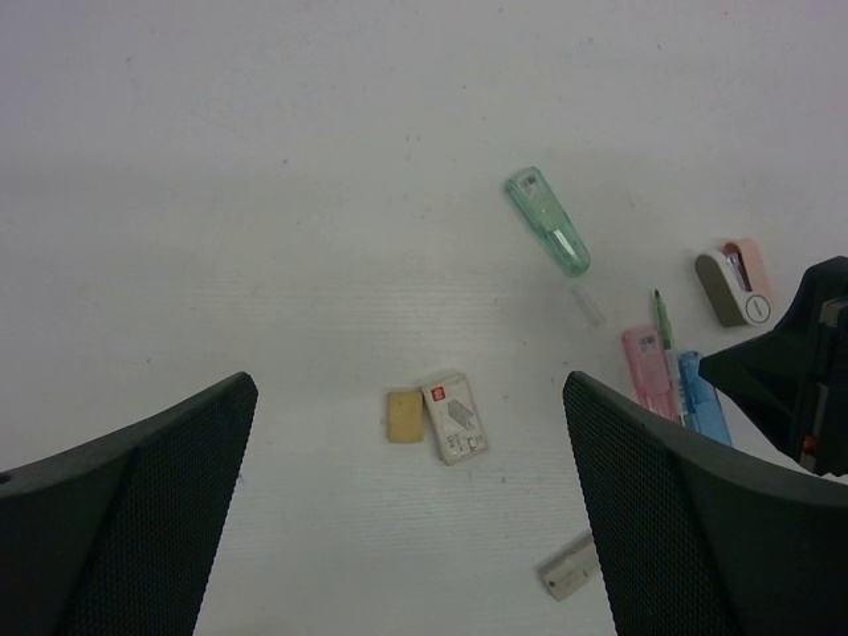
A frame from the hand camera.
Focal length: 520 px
Query: Scanning the picture right to left like Arabic text, which would you reach first, the small pale block at pixel [404, 404] or the thin green pen at pixel [664, 323]?
Result: The thin green pen.
Query: If this image were projected onto a thin translucent screen, which side of the thin green pen at pixel [664, 323] would the small pale block at pixel [404, 404] seem to be on, left or right, to someone standing beside the projector?
Result: Left.
